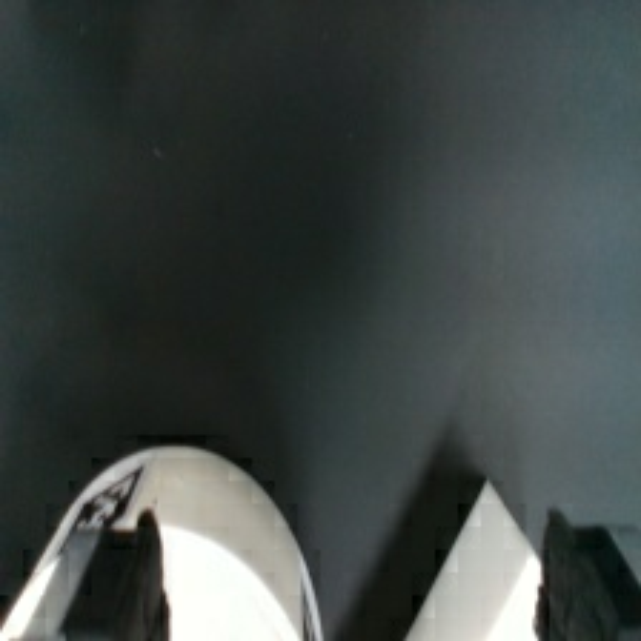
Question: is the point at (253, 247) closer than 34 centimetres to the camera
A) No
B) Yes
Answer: B

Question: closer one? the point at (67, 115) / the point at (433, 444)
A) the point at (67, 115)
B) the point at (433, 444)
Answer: A

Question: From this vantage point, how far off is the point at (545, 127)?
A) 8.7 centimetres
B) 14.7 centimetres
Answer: B

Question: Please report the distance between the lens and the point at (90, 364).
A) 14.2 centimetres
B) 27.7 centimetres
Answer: A

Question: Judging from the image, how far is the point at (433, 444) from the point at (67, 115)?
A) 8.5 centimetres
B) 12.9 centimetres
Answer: B

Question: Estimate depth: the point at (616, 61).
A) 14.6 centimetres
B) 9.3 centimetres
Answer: A

